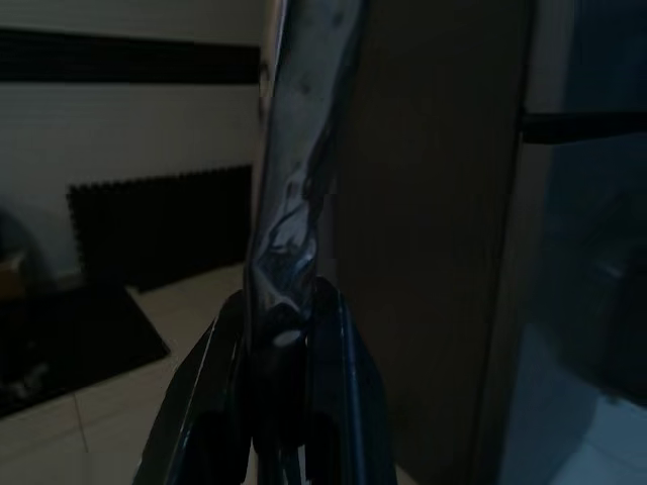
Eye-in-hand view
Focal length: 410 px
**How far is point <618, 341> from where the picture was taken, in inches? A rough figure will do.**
Depth: 37 in.

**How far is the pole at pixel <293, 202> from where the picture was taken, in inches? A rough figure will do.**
Depth: 3 in.

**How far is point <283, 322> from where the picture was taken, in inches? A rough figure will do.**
Depth: 3 in.

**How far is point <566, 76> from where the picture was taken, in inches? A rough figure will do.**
Depth: 20 in.

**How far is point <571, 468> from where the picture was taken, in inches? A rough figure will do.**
Depth: 35 in.

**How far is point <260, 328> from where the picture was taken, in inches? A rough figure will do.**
Depth: 3 in.

